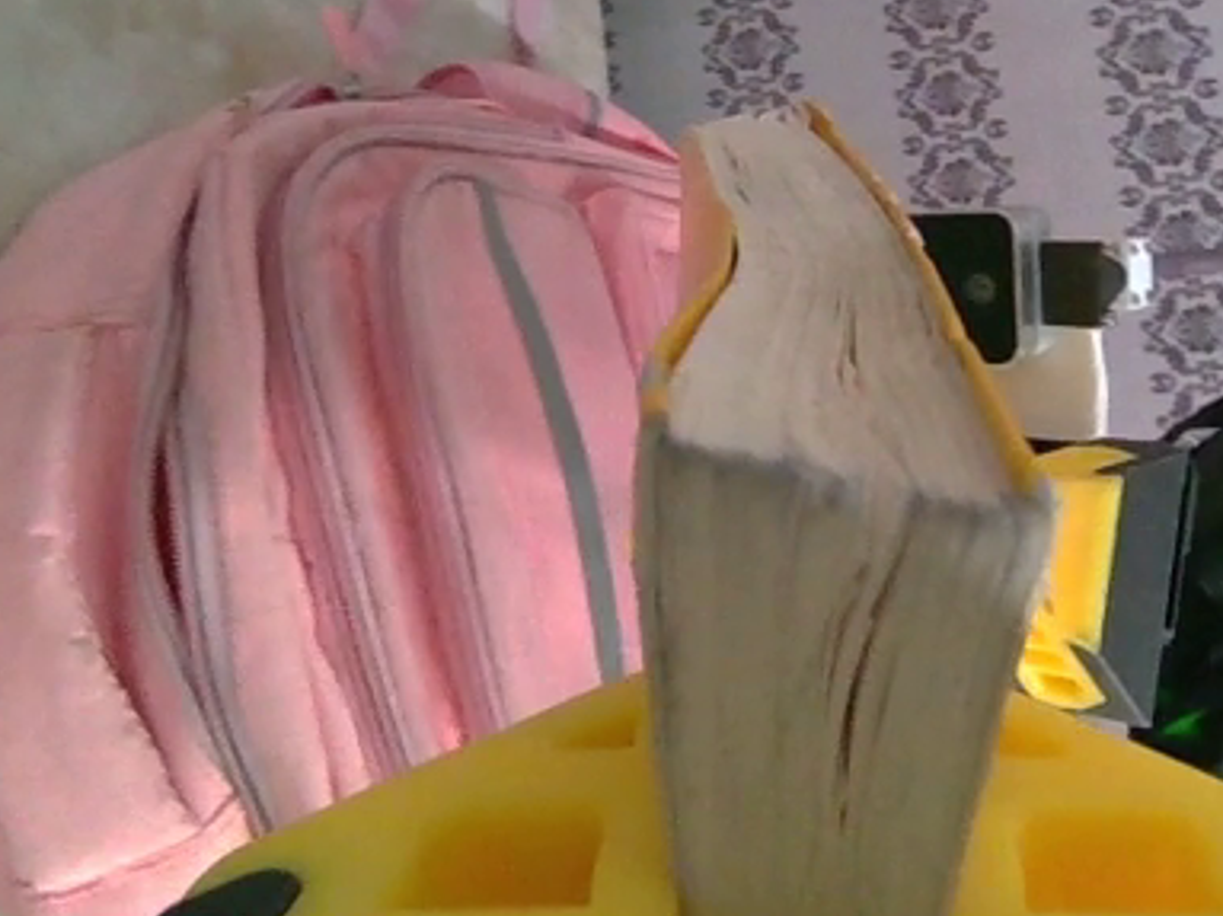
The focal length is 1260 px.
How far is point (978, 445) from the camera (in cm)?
6.3
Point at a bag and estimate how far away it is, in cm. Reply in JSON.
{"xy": [285, 448], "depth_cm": 34.1}
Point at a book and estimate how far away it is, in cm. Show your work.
Position in the image: (844, 505)
Opposite edges: (637, 574), (1042, 574)
Apparent span = 1042 - 637 = 405 px
Real span ≈ 1.9 cm
Depth = focal length * real span / apparent span = 1260 * 1.9 / 405 = 5.9 cm
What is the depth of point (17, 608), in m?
0.291
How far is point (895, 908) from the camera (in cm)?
6.2
